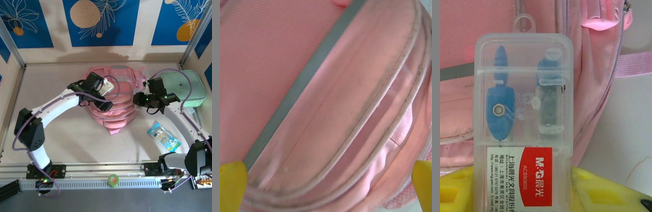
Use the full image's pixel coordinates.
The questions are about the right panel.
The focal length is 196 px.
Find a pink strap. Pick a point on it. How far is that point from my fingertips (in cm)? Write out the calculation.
Where the fingertips would meet: pixel (523, 177), depth ≈ 9.4 cm
Pink strap: pixel (645, 63), depth ≈ 21.0 cm
Forward = object depth − fingertip depth = 21.0 − 9.4 = 11.6 cm
Right of the fingertips ≈ 13.5 cm
Down from the fingertips ≈ -8.2 cm
Distance = √(forward² + right² + down²) = √(11.6² + 13.5² + (-8.2)²) = 19.6 cm
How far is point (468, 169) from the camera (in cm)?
8.7
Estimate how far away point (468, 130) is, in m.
0.150
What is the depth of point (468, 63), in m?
0.156
